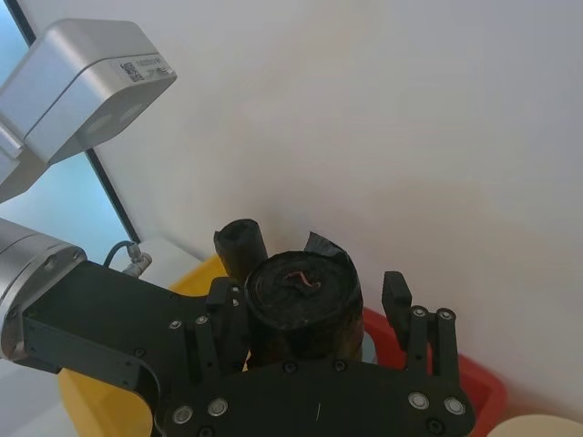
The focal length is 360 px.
Comparing the point at column 58, row 64 and the point at column 133, row 347, the more distant object is the point at column 133, row 347.
Looking through the camera, the point at column 291, row 200 is about 14.5 inches away.
Of the two, the point at column 349, row 68 and the point at column 203, row 356, the farther is the point at column 349, row 68.
The camera depth at the point at column 130, row 137 is 23.8 inches.
Measured from the camera, the point at column 270, row 203 is 15.7 inches away.
